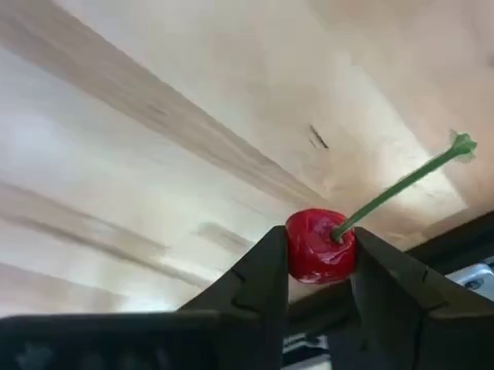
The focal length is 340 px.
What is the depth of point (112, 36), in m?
0.086
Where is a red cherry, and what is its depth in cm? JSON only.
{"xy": [320, 257], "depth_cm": 9.3}
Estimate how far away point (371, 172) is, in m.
0.134
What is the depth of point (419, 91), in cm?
10.8
